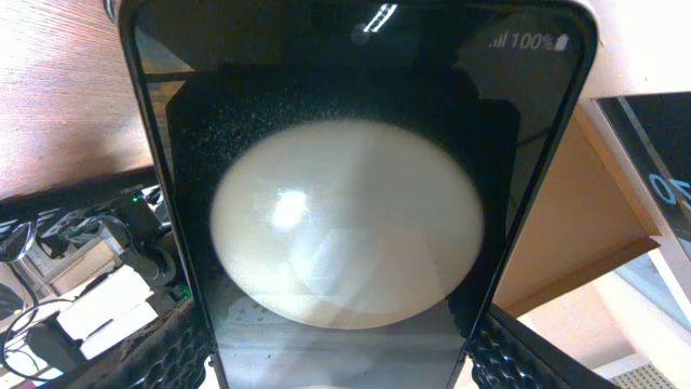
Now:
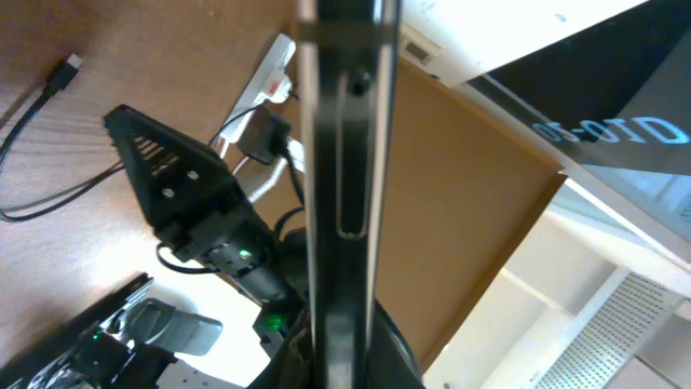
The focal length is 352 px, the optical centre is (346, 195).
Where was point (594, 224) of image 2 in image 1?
[644, 303]
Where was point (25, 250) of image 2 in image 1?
[103, 72]
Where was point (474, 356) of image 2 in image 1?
hidden
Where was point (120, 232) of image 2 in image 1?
hidden
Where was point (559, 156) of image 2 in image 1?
[659, 219]
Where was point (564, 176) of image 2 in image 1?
[654, 244]
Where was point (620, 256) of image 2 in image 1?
[649, 345]
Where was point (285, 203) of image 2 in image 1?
hidden
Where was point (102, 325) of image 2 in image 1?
[143, 191]
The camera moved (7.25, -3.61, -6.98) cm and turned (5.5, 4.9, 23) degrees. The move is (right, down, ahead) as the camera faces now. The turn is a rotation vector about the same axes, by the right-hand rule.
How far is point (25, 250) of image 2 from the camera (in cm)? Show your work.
Match in image 1: (103, 72)
Lens distortion: small
Corrected for the turn = (103, 72) rotated by (-5.5, -4.9, -23) degrees = (36, 216)
Disparity in y = 216 − 250 = -34 px
Pixels from centre = 216 − 195 = 21 px
Depth = (focal length × move down − pixels from centre × move ahead) / disparity = (352 × (-3.61) − 21 × (-6.98)) / (-34) = (-1270.72 − (-146.58)) / (-34) = -1124.14 / (-34) = 33.1 cm
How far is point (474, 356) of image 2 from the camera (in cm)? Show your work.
Match in image 1: hidden, so can't triangulate
Depth by eye ≈ 262.9 cm
